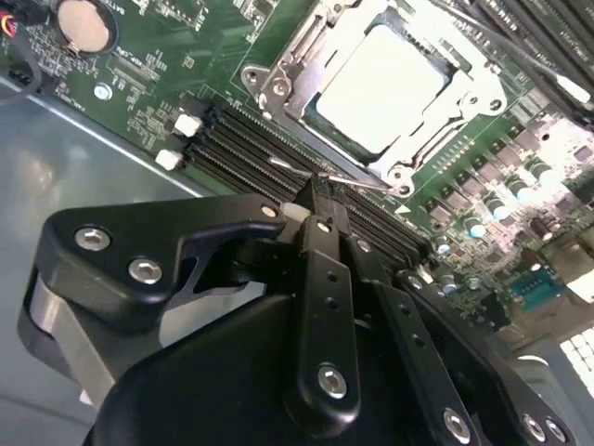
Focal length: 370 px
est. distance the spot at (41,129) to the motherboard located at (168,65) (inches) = 2.5
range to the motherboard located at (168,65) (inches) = 6.3
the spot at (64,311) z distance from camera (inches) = 2.7
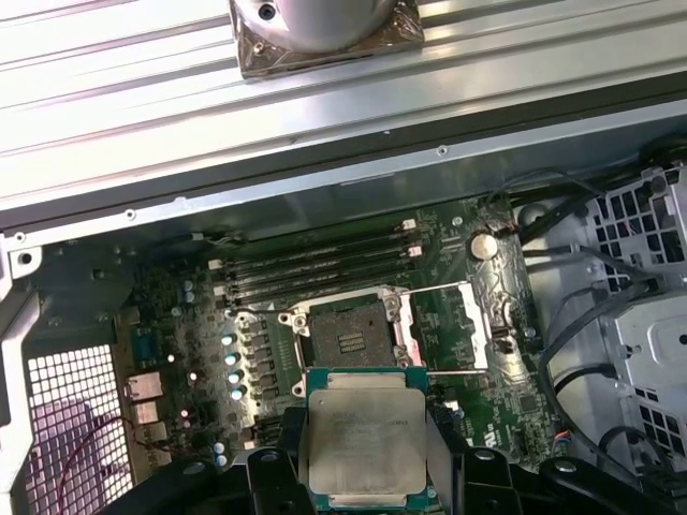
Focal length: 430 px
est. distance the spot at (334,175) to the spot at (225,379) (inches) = 8.1
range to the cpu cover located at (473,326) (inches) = 12.7
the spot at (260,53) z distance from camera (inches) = 13.9
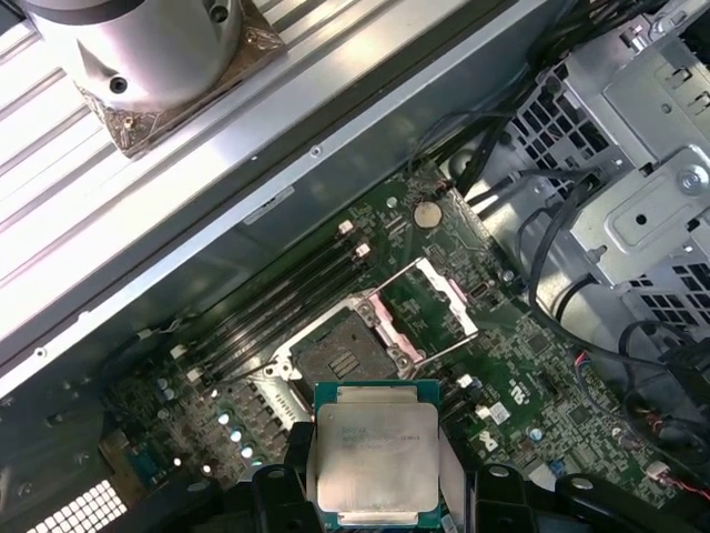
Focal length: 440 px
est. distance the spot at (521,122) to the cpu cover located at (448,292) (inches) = 5.2
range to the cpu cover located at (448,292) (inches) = 12.6
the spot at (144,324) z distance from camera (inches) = 10.7
